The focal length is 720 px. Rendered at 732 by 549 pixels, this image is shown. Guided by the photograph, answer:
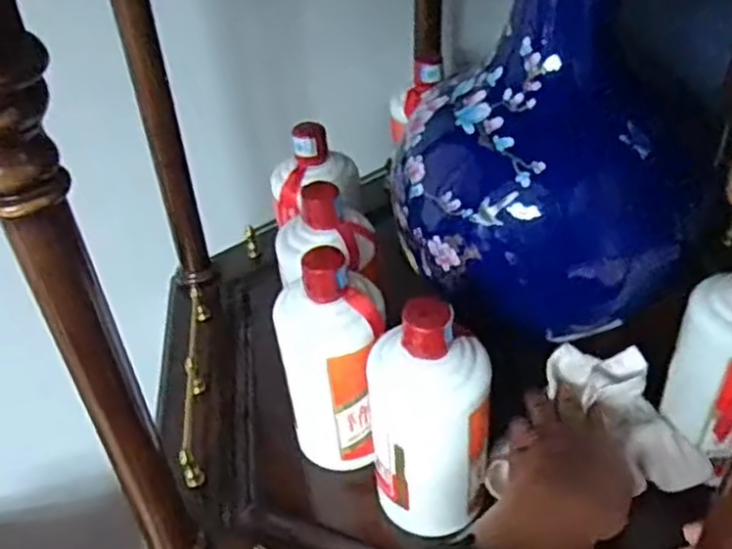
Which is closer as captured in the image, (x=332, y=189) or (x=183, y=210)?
(x=332, y=189)

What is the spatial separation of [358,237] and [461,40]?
0.466 metres

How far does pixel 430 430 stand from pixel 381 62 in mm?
468

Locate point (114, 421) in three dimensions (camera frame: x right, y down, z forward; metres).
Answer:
(-0.145, 0.085, 0.413)

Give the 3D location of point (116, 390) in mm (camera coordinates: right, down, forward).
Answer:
(-140, 66, 404)

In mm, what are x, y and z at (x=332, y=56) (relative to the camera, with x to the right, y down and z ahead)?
(-37, -236, 780)

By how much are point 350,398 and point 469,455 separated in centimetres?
9.2

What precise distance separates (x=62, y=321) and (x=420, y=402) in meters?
0.213

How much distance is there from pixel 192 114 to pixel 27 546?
0.892 meters

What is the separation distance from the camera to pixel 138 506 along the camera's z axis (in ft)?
1.508

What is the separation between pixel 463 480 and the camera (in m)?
0.482

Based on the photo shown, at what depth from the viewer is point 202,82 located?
74.5 centimetres

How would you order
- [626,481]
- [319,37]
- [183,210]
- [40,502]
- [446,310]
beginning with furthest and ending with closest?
1. [40,502]
2. [319,37]
3. [183,210]
4. [626,481]
5. [446,310]

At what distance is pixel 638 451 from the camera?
527mm

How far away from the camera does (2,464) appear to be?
6.850 ft

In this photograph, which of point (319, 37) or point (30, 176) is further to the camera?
point (319, 37)

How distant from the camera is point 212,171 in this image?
2.520 ft

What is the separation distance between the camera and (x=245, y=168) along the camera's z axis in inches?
30.89

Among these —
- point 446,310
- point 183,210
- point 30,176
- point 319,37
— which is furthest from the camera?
point 319,37

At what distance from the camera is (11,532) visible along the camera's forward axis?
1.204 meters

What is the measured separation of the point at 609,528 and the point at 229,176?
0.520 meters

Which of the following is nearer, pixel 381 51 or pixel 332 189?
pixel 332 189

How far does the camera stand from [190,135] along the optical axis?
0.751m
